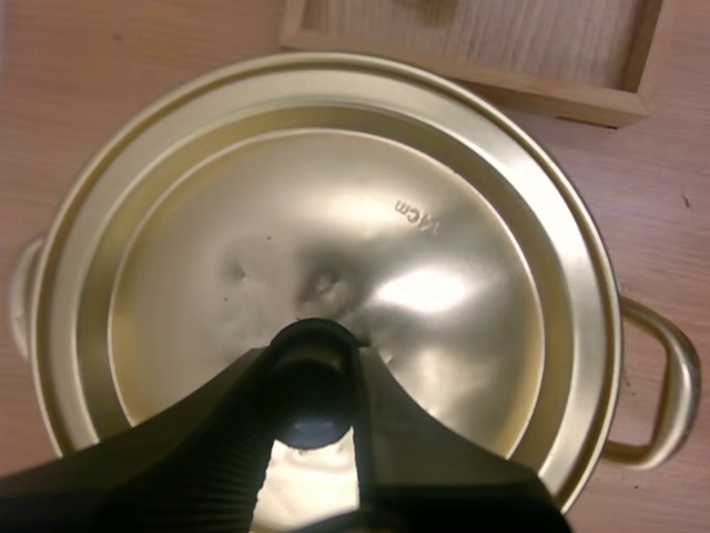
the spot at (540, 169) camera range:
13 centimetres.
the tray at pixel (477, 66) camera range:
18 centimetres.
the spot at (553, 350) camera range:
14 centimetres.
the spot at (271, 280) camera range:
14 centimetres.
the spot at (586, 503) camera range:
23 centimetres.
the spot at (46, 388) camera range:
13 centimetres.
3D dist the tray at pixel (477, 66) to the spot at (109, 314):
17 centimetres.
